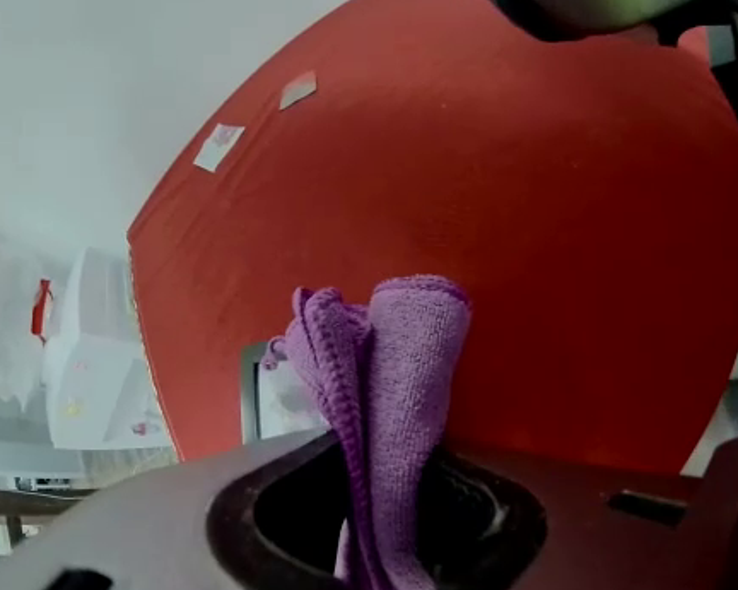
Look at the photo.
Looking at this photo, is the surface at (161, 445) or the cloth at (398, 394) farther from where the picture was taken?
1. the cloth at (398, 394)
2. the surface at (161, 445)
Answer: 2
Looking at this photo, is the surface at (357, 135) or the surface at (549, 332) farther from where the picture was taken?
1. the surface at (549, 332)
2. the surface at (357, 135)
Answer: 2
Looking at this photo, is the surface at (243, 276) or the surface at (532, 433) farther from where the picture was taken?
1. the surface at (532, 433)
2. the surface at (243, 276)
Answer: 2
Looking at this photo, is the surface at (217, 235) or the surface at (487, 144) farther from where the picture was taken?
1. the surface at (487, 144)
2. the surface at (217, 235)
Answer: 2
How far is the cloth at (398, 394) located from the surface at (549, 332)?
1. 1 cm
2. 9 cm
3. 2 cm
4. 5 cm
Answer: 2
